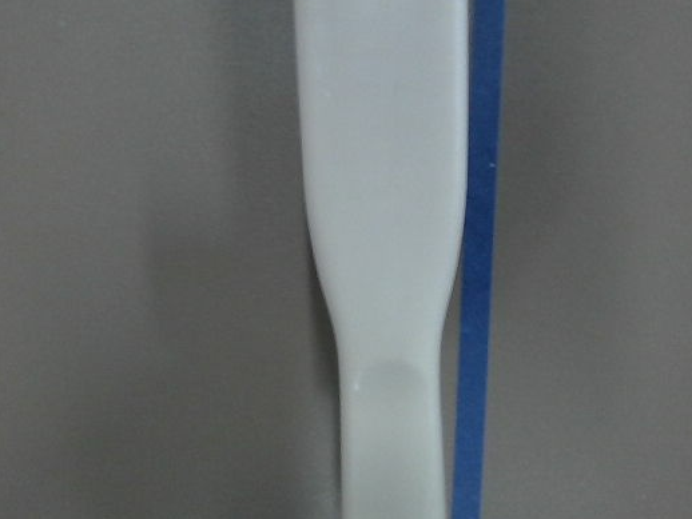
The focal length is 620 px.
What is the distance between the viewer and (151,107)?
0.20 metres

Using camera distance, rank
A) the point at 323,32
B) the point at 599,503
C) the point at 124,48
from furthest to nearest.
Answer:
1. the point at 599,503
2. the point at 124,48
3. the point at 323,32

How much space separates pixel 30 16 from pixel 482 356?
0.18 metres

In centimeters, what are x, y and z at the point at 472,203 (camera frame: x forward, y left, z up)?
(20.2, -4.1, 1.8)

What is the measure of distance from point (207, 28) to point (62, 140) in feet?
0.19

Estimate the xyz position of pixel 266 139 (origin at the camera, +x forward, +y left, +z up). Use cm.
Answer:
(19.8, 2.6, 3.9)

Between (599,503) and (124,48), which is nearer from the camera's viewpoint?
(124,48)

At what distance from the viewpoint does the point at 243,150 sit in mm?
198

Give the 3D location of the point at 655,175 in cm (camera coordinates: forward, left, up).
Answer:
(20.3, -10.1, 2.8)

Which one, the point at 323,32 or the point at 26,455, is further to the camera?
the point at 26,455

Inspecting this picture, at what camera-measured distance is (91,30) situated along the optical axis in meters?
0.19

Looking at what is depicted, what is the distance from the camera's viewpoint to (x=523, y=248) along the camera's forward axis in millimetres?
205

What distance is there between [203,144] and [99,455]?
0.364 feet

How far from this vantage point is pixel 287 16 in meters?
0.19

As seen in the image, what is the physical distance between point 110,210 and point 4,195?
0.03 meters

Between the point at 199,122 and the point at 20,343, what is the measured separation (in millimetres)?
95

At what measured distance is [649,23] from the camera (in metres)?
0.20

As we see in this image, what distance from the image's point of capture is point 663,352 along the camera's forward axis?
21.0 cm

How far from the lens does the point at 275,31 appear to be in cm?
19.4

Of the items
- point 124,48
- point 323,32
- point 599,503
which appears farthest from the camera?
point 599,503

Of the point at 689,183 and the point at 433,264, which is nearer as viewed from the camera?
the point at 433,264

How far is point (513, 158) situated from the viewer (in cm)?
20.1

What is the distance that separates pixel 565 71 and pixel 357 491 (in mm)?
145
